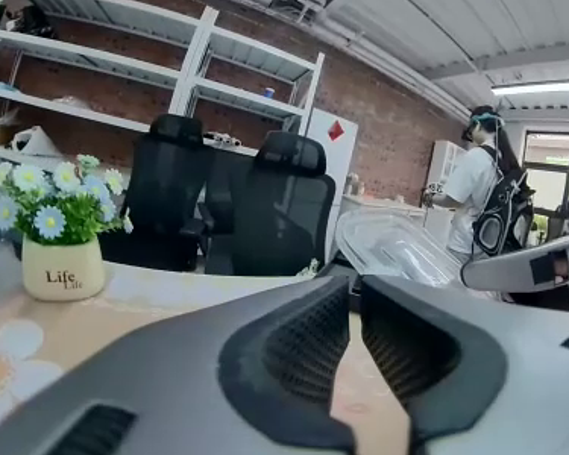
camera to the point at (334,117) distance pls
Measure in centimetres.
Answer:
It's 185 centimetres away.
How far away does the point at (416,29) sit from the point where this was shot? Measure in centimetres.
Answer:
163 centimetres.
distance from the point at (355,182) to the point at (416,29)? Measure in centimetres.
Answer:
Around 205 centimetres, point to point.
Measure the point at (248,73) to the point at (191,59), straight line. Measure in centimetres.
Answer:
It comes to 81 centimetres.
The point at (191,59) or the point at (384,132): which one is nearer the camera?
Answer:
The point at (191,59), I think.
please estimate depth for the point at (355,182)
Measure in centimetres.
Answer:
The camera is 275 centimetres from the point at (355,182).
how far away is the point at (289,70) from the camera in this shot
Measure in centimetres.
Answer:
Its depth is about 181 centimetres.
